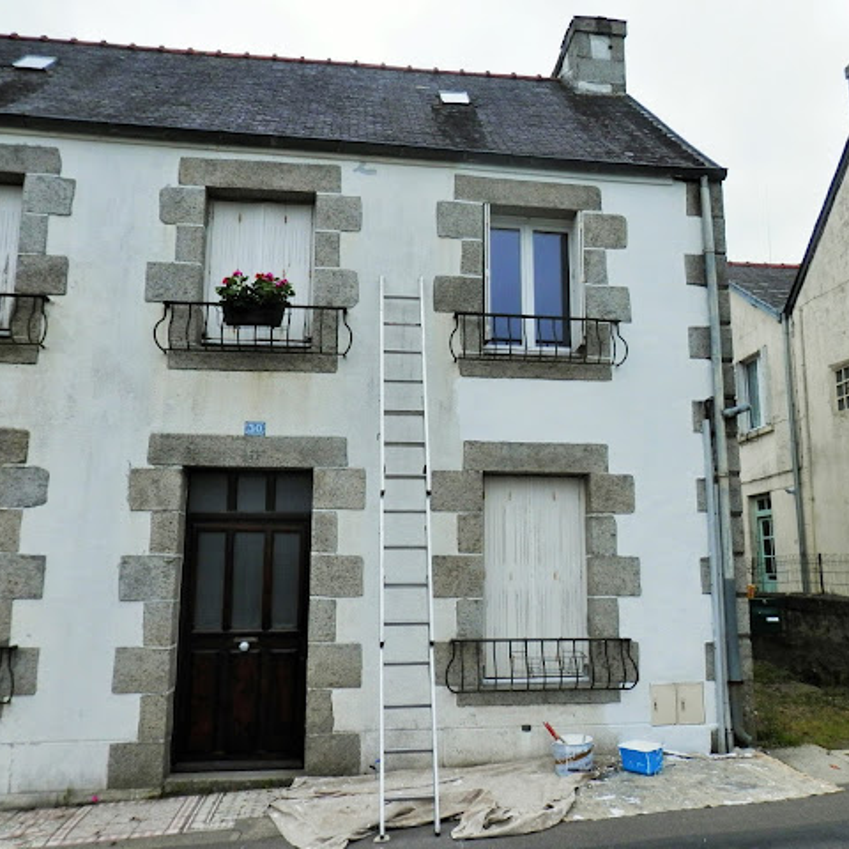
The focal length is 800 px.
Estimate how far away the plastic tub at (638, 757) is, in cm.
609.8
